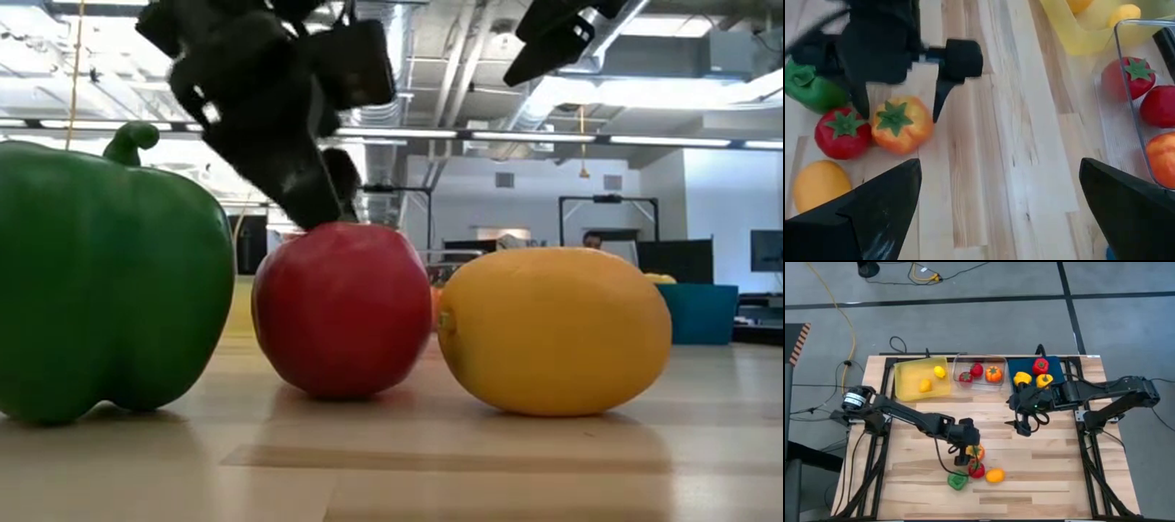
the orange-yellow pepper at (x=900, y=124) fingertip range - 0.219 m
